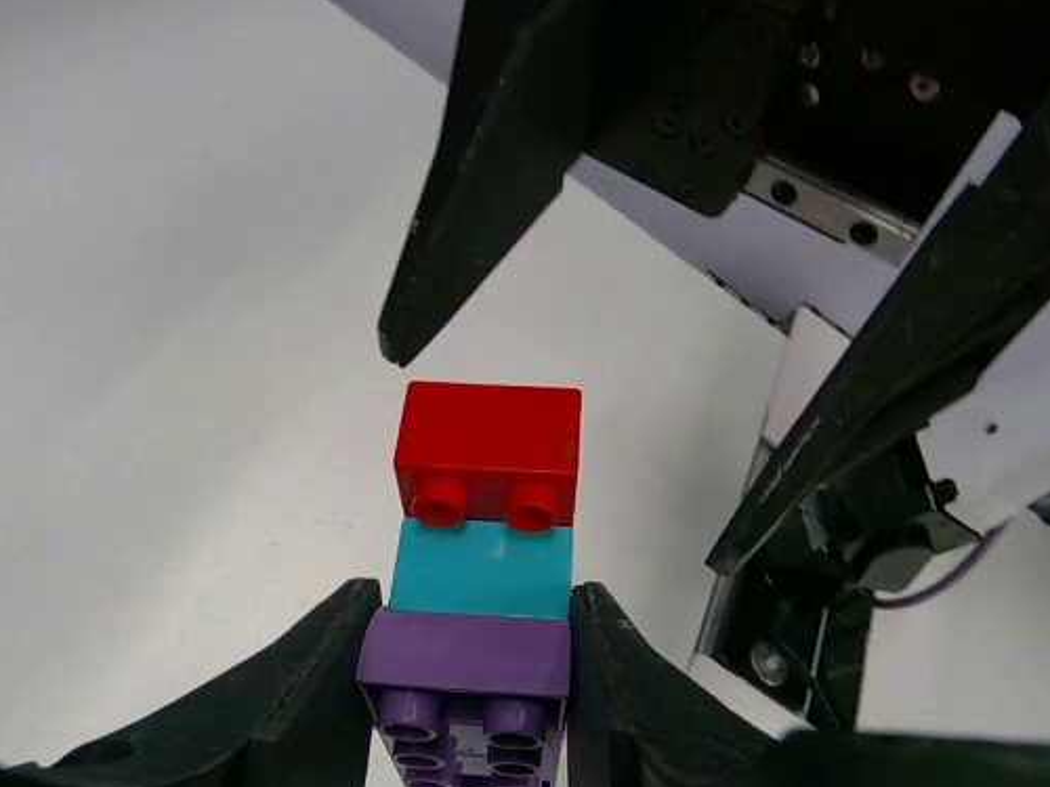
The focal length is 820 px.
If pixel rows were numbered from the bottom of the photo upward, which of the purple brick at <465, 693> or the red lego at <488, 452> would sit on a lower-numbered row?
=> The purple brick
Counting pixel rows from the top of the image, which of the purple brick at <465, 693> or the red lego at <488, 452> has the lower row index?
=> The red lego
